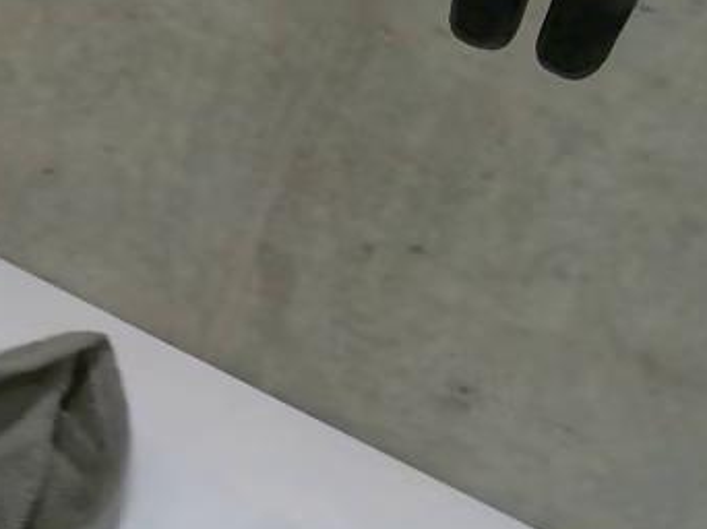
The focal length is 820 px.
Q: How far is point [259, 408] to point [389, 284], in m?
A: ~0.148 m.
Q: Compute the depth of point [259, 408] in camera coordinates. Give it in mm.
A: ~671 mm.
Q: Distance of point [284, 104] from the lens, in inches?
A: ~26.1 in.
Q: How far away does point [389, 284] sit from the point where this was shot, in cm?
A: ~66.3 cm.
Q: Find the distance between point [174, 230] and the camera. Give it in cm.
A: ~70.2 cm.
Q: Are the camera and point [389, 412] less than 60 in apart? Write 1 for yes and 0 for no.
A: 1
